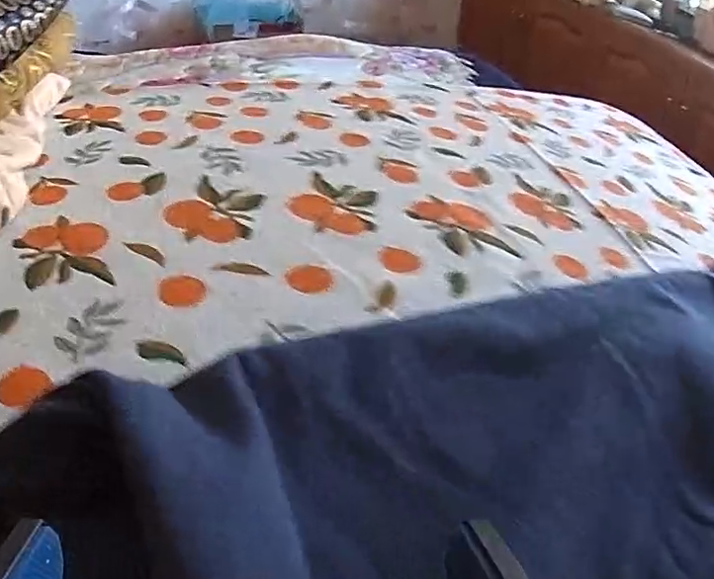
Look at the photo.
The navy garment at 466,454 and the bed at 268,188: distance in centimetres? approx 20.1 centimeters
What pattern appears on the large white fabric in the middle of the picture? Orange fruits and leaves
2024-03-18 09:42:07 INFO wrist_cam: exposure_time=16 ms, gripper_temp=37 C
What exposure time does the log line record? 16 ms
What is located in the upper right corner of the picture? Brown wooden furniture
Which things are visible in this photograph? A printed sheet, a dark blue cloth, a floral fabric, brown wooden furniture, some items at the left edge and the tips of a gripper are visible.
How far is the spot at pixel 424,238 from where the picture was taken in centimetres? 32.2 centimeters, roughly.
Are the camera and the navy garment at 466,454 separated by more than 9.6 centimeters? yes
